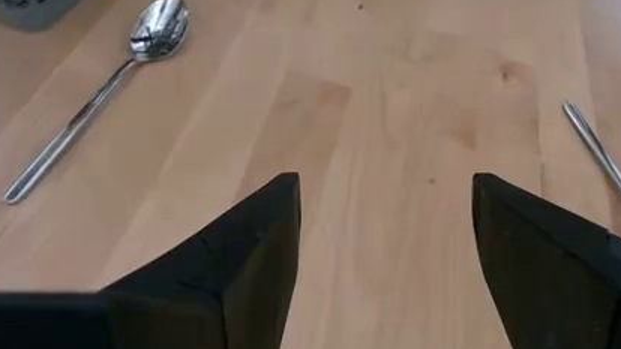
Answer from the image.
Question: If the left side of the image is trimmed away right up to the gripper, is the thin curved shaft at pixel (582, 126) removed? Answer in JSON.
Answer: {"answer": "no"}

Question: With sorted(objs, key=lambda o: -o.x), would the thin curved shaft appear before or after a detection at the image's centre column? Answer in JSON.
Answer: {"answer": "before"}

